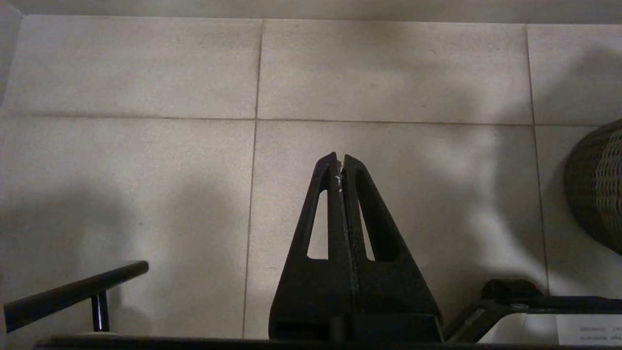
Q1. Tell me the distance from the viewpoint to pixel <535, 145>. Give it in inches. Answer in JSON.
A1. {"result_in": 26.0}

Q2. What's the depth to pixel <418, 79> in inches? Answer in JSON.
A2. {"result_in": 27.0}

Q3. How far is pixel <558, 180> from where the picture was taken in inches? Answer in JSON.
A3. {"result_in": 25.5}

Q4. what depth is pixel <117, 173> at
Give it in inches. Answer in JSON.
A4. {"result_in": 26.6}

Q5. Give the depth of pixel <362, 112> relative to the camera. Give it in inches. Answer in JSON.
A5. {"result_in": 26.8}

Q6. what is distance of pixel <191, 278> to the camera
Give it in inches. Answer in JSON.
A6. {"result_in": 25.3}

